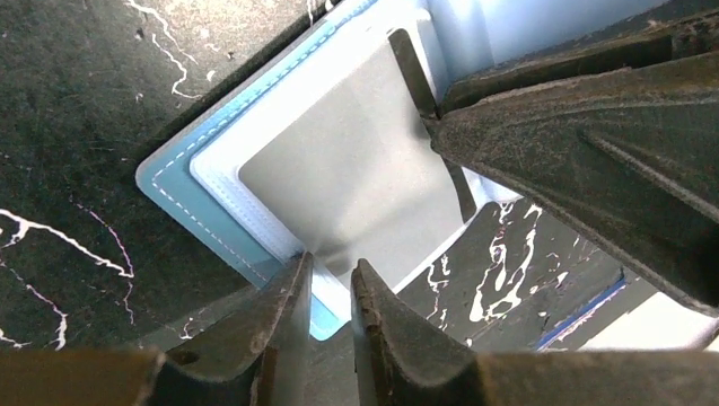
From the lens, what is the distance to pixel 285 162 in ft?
0.40

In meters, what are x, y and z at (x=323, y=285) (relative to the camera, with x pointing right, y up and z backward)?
(-0.012, -0.026, -0.155)

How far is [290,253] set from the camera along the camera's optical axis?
141 millimetres

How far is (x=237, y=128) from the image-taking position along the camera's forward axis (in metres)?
0.11

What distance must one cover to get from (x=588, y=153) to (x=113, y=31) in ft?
0.35

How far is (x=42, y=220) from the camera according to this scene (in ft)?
0.34

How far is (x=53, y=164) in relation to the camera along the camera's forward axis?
3.85 inches

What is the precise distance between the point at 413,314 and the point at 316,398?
0.425 feet

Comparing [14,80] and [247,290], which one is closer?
[14,80]

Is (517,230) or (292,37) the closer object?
(292,37)

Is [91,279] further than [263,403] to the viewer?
Yes

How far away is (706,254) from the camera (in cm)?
12.5

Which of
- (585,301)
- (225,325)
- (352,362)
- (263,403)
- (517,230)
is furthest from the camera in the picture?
(585,301)

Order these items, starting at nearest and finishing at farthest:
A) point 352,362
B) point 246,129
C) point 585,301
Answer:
point 246,129 → point 352,362 → point 585,301

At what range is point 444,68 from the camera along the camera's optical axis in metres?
0.14

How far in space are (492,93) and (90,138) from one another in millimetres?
98

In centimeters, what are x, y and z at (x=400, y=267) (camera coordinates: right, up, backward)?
(1.4, -2.3, -17.4)

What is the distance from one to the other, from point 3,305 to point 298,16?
9.5cm

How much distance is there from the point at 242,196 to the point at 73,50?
0.05 meters

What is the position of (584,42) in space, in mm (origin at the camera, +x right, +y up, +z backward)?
(55, 39, -122)

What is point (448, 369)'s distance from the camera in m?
0.07

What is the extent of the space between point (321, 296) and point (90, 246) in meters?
0.07

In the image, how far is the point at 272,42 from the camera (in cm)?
11.2
